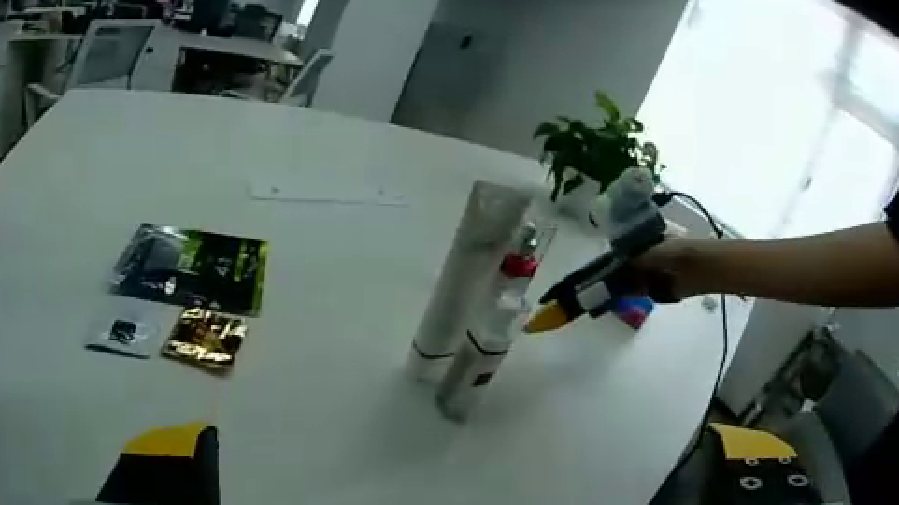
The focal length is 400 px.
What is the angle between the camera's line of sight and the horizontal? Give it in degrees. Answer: ~25 degrees.
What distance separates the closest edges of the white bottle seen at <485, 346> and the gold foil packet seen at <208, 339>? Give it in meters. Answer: ~0.17m.
